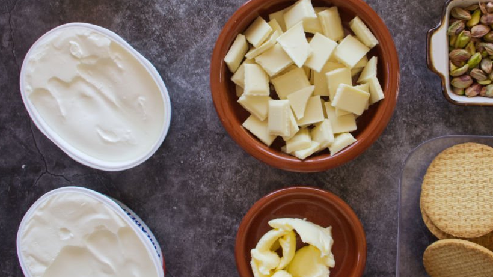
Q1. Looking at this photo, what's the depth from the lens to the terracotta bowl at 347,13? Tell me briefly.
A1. About 0.447 m from the camera.

